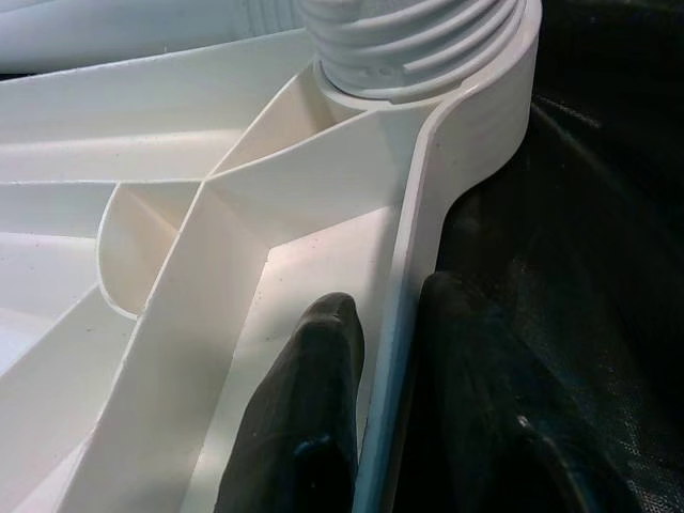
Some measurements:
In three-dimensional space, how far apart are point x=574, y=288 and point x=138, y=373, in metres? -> Estimated: 0.110 metres.
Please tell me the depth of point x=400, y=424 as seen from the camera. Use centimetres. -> 8.4 centimetres or so.
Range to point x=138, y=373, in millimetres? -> That's 106 millimetres.
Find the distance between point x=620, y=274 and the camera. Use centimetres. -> Close to 10.8 centimetres.
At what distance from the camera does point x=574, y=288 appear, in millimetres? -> Looks like 110 millimetres.
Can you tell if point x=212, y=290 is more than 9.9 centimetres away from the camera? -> Yes.
